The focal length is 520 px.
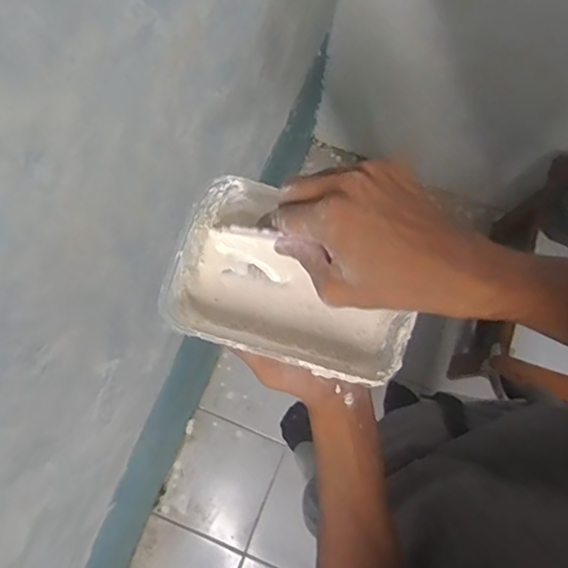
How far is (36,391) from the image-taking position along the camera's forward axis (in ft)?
1.401

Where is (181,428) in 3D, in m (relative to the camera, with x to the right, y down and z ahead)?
(-0.299, 0.422, 1.524)

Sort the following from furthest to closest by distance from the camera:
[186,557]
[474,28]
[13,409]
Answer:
[186,557], [474,28], [13,409]

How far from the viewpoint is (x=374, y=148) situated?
1.692 m

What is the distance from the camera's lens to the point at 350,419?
0.413 metres

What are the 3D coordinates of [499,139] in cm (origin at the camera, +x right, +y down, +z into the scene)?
(60.6, -40.6, 148.4)

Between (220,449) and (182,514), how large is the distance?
8.11 inches

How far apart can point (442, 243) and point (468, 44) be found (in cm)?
110.6

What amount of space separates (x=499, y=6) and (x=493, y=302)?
1020 millimetres

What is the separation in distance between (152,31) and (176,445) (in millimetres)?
1330

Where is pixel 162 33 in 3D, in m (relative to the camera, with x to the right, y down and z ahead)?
(-0.092, -0.190, 0.396)

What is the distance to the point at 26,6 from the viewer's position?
243mm

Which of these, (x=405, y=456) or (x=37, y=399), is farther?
(x=405, y=456)

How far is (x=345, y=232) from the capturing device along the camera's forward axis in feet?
0.926

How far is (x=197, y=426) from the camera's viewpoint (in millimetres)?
1526

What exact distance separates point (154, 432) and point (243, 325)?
3.975 feet

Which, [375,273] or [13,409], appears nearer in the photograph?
[375,273]

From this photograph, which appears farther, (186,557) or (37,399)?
(186,557)

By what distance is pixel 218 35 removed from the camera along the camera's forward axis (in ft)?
1.692

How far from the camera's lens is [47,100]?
11.28 inches

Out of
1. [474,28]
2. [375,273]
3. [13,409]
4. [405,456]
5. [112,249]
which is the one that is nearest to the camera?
[375,273]

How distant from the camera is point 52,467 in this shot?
0.522 meters

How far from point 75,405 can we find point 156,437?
1.039 metres
